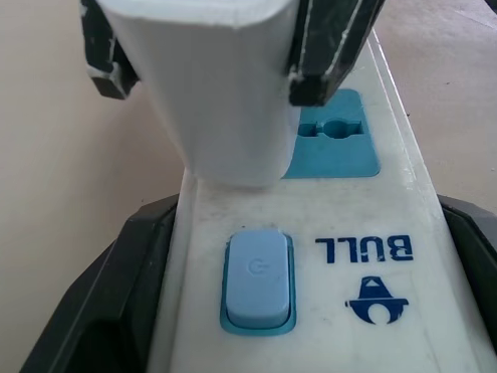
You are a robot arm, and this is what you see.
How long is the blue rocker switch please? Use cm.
1.9 cm.
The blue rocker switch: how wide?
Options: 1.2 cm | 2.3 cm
1.2 cm
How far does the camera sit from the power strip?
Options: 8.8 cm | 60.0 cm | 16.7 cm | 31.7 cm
8.8 cm
